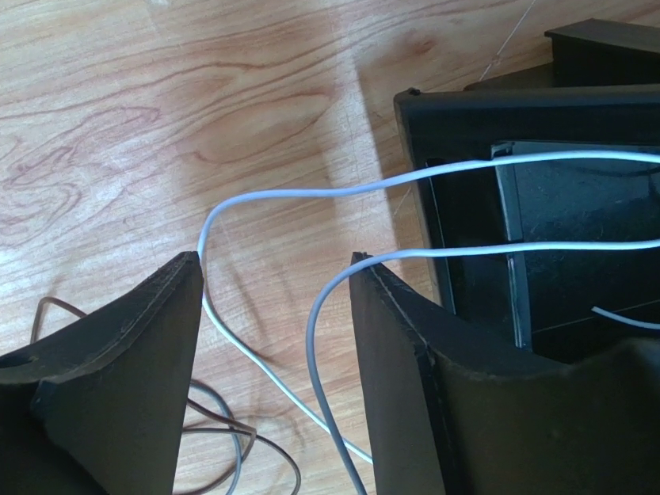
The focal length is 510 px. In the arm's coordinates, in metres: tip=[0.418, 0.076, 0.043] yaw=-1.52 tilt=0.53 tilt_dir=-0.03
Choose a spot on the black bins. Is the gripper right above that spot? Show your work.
Black bins: at (597, 115)
Going straight down, the gripper lands at: (271, 232)
Error right in the picture ≈ 0.061 m
Error up in the picture ≈ 0.050 m
Picture right, in the arm's axes = (cos(yaw), sin(yaw)) = (cos(-1.52), sin(-1.52)) = (0.051, -0.999)
Picture up, in the arm's axes = (-sin(yaw), cos(yaw)) = (0.999, 0.051)
Move = error right · picture right + error up · picture up = 0.061 · (0.051, -0.999) + 0.050 · (0.999, 0.051) = (0.053, -0.058) m
Target = tip + move = (0.418, 0.076) + (0.053, -0.058) = (0.471, 0.018) m
Length of the move = √(0.053² + (-0.058)²) = 0.079 m
Lined up (within 0.02 m)? 0.079 ≥ 0.02, so no
